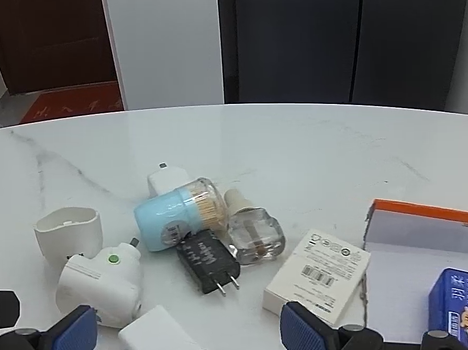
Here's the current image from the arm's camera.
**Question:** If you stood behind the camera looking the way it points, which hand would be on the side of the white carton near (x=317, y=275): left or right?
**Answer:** Right.

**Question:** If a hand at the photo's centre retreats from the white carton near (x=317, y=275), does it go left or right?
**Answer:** Left.

